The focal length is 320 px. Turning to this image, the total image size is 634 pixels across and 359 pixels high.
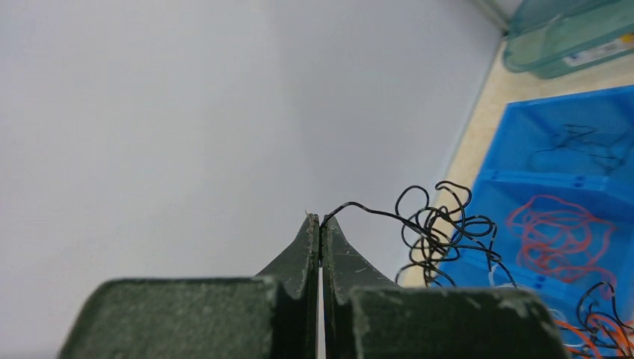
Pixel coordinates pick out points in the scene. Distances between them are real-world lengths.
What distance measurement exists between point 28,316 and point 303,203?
0.52m

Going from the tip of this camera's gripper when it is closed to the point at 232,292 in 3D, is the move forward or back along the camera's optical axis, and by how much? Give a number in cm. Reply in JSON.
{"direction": "back", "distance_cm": 11.6}

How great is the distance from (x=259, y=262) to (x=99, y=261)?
0.961 feet

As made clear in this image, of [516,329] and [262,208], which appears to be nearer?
[516,329]

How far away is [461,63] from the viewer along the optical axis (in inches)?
34.11

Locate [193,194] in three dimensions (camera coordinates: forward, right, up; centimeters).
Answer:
(63.2, -25.3, -3.0)

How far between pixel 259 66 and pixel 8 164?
0.45m

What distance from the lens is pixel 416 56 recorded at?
809 millimetres

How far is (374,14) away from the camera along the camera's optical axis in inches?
29.75

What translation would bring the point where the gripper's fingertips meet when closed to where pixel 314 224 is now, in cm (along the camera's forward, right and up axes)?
(-1.9, -0.3, 0.1)

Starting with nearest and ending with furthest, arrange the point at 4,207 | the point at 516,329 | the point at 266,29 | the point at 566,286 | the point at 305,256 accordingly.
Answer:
the point at 516,329 → the point at 305,256 → the point at 566,286 → the point at 4,207 → the point at 266,29

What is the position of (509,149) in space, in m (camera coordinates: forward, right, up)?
(0.614, 0.358, 0.057)

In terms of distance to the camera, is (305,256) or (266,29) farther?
(266,29)

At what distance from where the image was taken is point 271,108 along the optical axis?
68.0 cm

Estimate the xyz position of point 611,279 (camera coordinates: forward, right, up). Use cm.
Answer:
(45.3, 41.1, -14.2)

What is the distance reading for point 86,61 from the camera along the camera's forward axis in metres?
0.55

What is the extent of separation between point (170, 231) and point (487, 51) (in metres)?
0.93

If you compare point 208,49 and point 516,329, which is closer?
point 516,329

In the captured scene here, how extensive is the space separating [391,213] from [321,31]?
461 mm

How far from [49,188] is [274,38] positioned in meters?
0.49

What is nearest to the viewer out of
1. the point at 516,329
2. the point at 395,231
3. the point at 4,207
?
the point at 516,329

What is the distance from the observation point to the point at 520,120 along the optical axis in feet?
2.02

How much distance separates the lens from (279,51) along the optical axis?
2.225 ft

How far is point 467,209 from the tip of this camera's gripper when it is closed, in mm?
518

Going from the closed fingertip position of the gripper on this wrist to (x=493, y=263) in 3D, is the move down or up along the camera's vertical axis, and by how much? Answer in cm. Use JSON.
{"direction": "down", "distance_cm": 11.7}

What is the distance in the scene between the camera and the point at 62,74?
536 millimetres

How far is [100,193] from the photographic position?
22.38 inches
